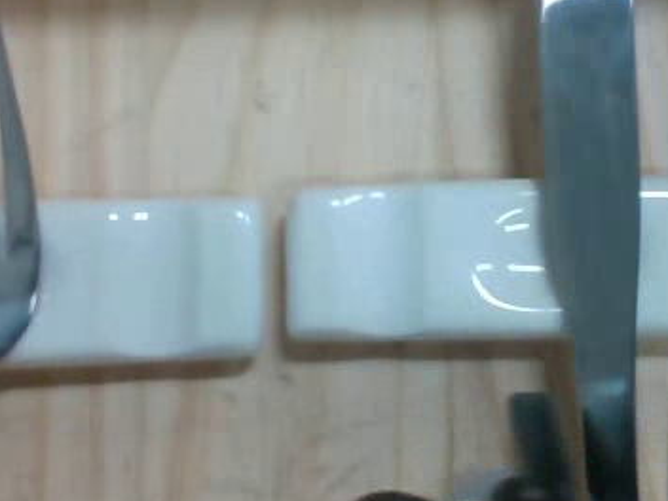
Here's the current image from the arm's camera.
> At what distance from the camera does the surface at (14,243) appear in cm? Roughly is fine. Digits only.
24
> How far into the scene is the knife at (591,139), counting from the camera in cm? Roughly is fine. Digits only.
24
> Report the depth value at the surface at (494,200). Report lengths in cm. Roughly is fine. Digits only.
24
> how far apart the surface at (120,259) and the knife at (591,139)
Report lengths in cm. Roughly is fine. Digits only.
10
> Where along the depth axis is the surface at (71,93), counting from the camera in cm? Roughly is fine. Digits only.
26
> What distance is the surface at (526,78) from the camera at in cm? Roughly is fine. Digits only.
25
